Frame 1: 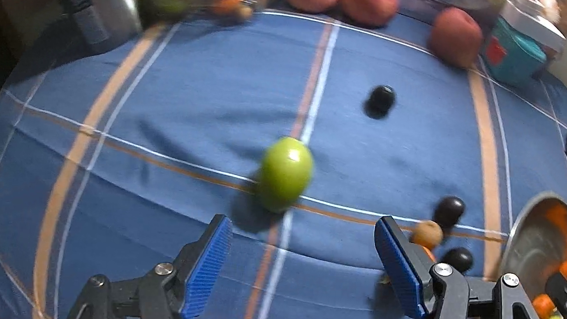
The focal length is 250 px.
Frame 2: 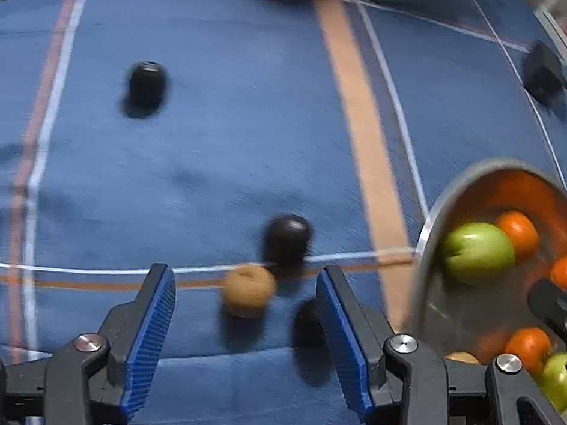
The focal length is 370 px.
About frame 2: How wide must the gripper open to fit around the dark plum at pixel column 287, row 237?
around 0.022 metres
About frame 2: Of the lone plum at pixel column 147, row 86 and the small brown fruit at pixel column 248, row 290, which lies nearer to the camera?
the small brown fruit
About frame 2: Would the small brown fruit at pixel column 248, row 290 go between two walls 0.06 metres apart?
yep
